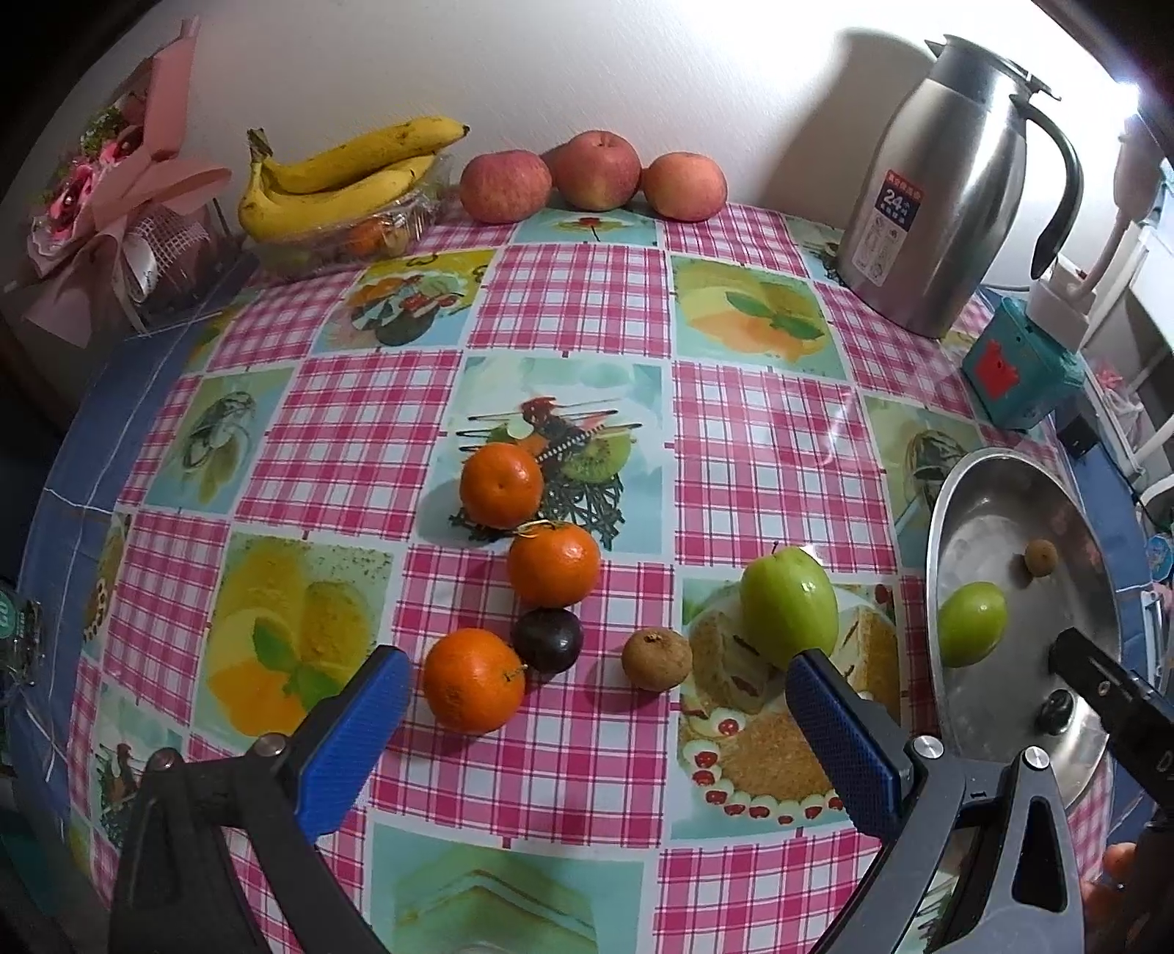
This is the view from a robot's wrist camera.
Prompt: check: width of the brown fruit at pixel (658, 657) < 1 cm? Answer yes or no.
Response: No

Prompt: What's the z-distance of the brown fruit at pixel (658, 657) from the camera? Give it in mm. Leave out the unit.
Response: 156

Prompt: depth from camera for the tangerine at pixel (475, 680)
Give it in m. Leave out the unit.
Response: 0.139

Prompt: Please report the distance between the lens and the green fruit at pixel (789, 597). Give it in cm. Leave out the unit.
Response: 15.4

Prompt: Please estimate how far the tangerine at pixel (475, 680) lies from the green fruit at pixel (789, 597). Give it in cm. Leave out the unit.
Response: 11.5

